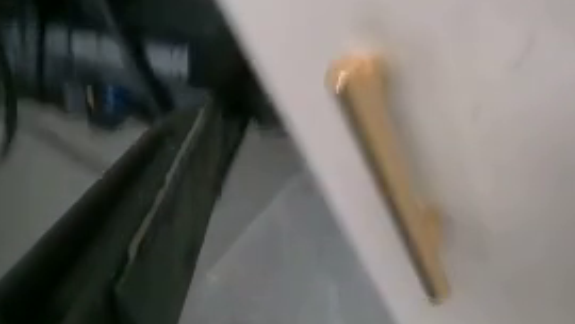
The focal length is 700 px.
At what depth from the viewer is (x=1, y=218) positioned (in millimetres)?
846

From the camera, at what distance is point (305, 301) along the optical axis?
1015mm

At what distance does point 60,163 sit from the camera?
0.861 meters

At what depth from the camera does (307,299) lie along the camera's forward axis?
3.331 feet

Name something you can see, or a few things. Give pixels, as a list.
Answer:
- handle [392, 180]
